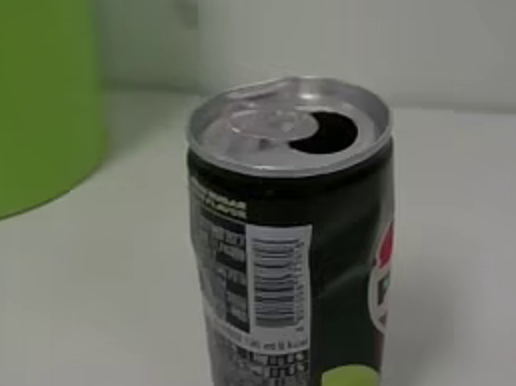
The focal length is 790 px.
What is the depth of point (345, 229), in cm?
19.3
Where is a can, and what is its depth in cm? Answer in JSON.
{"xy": [291, 211], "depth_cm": 18.9}
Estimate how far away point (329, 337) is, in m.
0.212
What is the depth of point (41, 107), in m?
0.369
